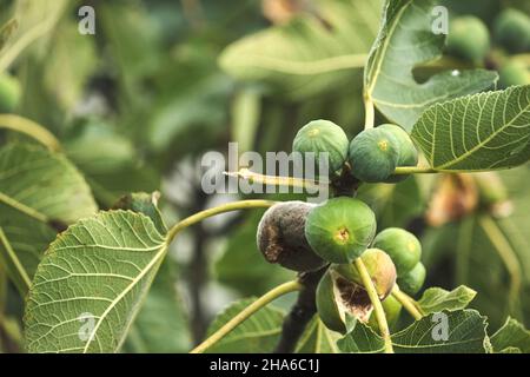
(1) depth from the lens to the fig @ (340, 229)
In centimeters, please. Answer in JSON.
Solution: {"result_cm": 81.6}
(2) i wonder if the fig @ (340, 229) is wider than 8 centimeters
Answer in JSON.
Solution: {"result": false}
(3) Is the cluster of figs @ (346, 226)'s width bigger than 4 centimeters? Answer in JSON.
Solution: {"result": true}
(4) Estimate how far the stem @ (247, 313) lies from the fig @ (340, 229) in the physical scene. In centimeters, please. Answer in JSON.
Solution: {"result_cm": 9.8}
